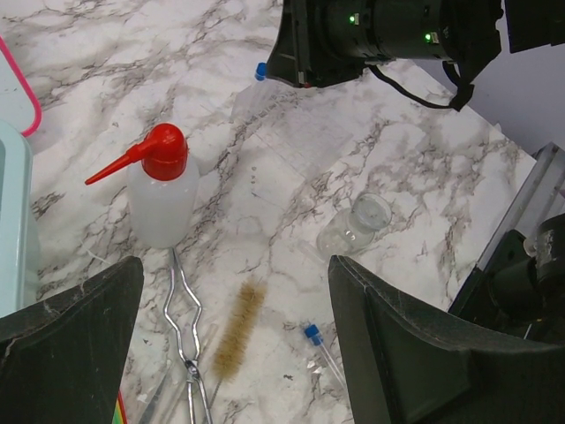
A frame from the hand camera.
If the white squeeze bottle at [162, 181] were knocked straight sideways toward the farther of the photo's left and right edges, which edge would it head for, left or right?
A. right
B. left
A
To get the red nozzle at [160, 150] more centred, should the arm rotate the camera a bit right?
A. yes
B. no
B
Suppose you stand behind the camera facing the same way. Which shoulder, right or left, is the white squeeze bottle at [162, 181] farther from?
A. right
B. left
A
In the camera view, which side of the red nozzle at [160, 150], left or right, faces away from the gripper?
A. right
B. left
B
